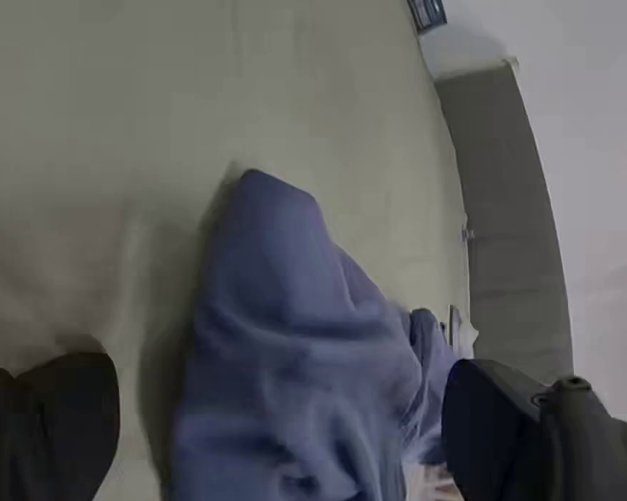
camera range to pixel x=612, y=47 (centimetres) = 117.4
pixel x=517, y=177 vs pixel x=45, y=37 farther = pixel x=517, y=177
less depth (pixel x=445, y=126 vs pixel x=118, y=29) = pixel x=118, y=29
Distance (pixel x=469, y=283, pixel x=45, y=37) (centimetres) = 111.7
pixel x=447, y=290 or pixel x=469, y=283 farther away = pixel x=469, y=283
